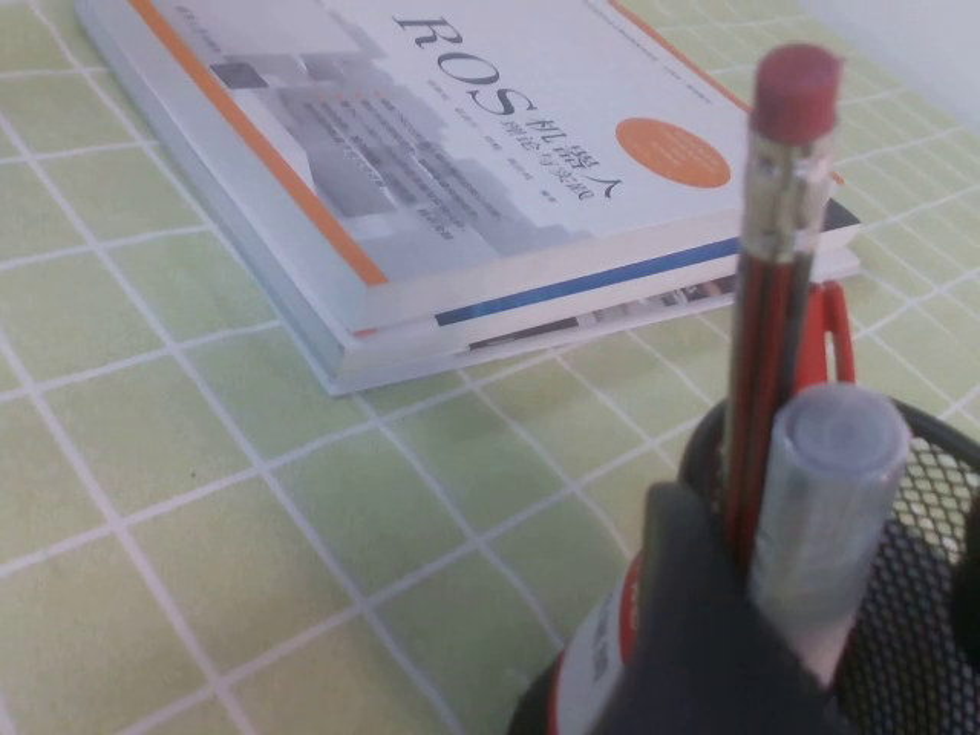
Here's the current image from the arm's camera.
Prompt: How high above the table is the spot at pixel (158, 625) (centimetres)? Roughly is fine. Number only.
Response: 0

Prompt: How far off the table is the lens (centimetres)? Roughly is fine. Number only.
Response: 20

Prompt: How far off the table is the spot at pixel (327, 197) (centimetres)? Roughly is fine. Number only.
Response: 4

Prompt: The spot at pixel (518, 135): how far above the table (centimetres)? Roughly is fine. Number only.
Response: 4

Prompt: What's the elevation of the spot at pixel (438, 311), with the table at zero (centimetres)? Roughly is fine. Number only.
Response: 2

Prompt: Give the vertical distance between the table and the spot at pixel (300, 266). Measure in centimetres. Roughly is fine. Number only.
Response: 2

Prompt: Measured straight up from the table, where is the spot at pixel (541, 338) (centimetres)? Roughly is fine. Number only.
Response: 0

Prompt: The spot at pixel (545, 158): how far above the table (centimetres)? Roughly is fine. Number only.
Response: 4

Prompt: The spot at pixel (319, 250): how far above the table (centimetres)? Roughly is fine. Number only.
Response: 3

